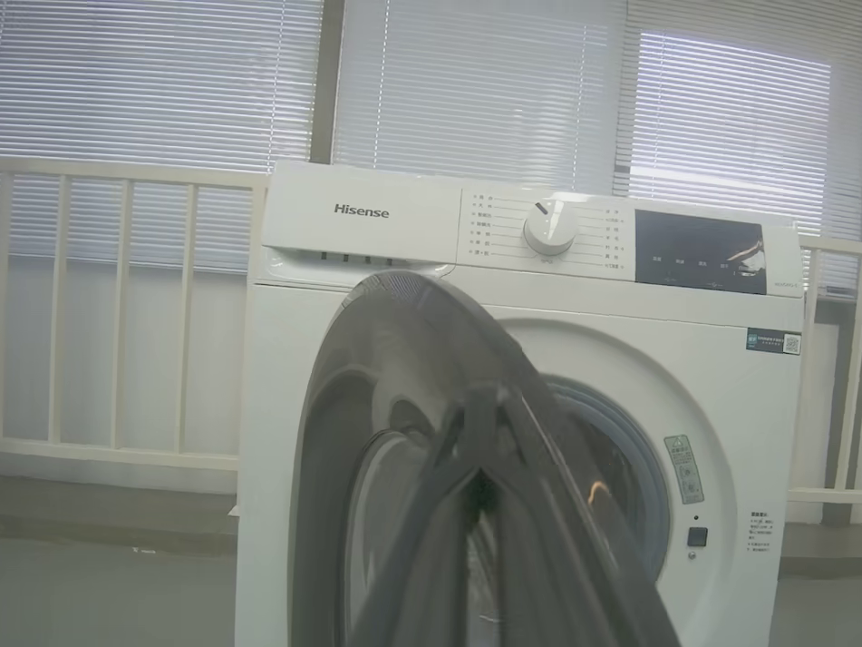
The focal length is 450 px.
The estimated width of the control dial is 5.5 cm.
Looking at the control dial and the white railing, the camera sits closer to the control dial.
